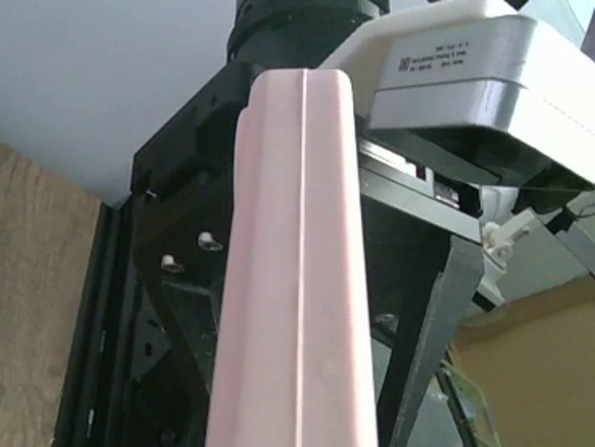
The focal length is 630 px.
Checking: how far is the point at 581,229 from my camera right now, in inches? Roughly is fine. 32 in
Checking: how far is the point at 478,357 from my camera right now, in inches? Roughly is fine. 147 in
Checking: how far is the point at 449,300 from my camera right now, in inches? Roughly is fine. 7 in
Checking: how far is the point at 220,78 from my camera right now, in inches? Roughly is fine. 7 in
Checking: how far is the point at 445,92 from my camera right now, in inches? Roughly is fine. 5 in
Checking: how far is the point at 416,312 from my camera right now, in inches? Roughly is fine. 7 in
